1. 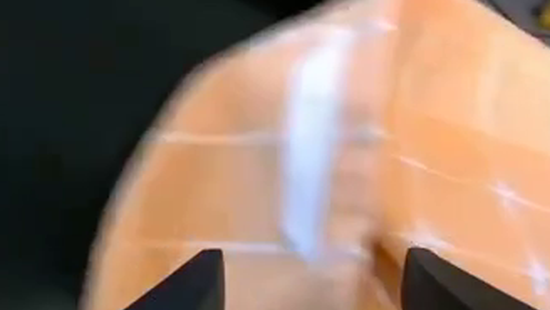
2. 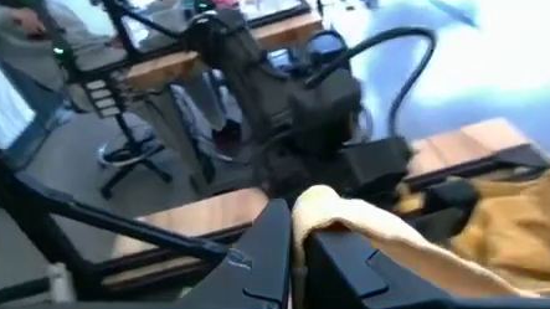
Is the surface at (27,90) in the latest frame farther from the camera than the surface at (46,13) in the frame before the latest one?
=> yes
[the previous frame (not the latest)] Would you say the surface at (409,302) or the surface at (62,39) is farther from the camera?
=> surface at (62,39)
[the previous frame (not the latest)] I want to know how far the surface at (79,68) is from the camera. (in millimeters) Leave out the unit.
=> 175
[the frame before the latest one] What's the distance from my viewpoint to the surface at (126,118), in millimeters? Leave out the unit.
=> 179
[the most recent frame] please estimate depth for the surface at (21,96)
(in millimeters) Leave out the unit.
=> 3086
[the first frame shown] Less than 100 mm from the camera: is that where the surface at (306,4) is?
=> no
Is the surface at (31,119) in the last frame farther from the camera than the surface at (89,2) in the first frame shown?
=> yes
